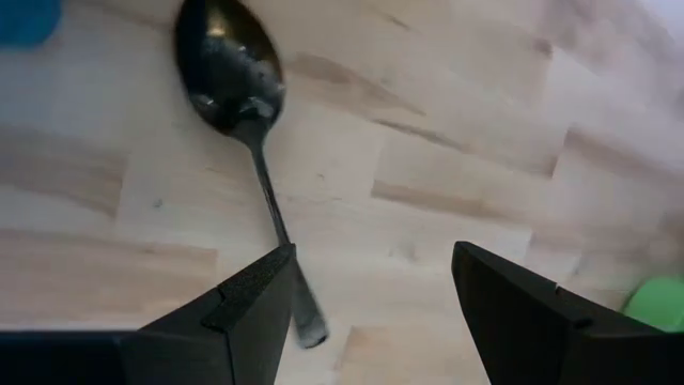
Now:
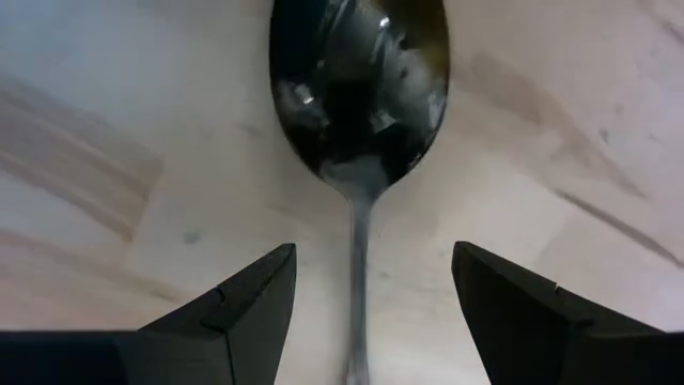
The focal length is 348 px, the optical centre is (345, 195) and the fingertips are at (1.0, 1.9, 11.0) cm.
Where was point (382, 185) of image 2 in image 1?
[263, 131]
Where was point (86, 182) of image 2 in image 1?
[74, 182]
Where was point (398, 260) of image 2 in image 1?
[295, 185]
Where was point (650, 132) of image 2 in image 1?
[409, 75]
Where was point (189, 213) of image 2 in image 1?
[151, 187]
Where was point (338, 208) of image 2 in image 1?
[244, 160]
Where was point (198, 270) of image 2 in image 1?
[168, 226]
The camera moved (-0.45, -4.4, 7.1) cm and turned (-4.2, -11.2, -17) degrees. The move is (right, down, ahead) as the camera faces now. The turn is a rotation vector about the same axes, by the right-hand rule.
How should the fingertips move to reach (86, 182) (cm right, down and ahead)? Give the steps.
Match in image 1: (74, 182)
Lens distortion: small
Corrected for the turn = (74, 182) rotated by (4.2, 11.2, 17) degrees = (183, 98)
Disparity in x = 183 − 86 = 97 px
Pixels from centre = 183 − 345 = -162 px
Depth = (focal length × move right − pixels from centre × move ahead) ÷ disparity = (348 × (-0.45) − (-162) × 7.1) ÷ 97 = (-156.6 − (-1150.2)) ÷ 97 = 993.6 ÷ 97 = 10.2 cm
Right of the camera = (x − centre x) × depth ÷ focal length = (86 − 345) × 10.2 ÷ 348 = -7.6 cm
Down from the camera = (y − centre y) × depth ÷ focal length = (182 − 195) × 10.2 ÷ 348 = -0.4 cm
Offset = (right, down, depth) − fingertips = (-7.6, -0.4, 10.2) − (1.0, 1.9, 11.0) = (-8.6, -2.3, -0.8) cm
Is that point where the fingertips would close? no
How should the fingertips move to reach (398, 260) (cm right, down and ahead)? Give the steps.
Match in image 1: (295, 185)
Lens distortion: small
Corrected for the turn = (295, 185) rotated by (4.2, 11.2, 17) degrees = (371, 156)
Disparity in y = 156 − 260 = -104 px
Pixels from centre = 156 − 195 = -39 px
Depth = (focal length × move down − pixels from centre × move ahead) ÷ disparity = (348 × (-4.4) − (-39) × 7.1) ÷ (-104) = (-1531.2 − (-276.9)) ÷ (-104) = -1254.3 ÷ (-104) = 12.1 cm
Right of the camera = (x − centre x) × depth ÷ focal length = (398 − 345) × 12.1 ÷ 348 = 1.8 cm
Down from the camera = (y − centre y) × depth ÷ focal length = (260 − 195) × 12.1 ÷ 348 = 2.3 cm
Offset = (right, down, depth) − fingertips = (1.8, 2.3, 12.1) − (1.0, 1.9, 11.0) = (0.8, 0.4, 1.1) cm
Is that point where the fingertips would close? maybe
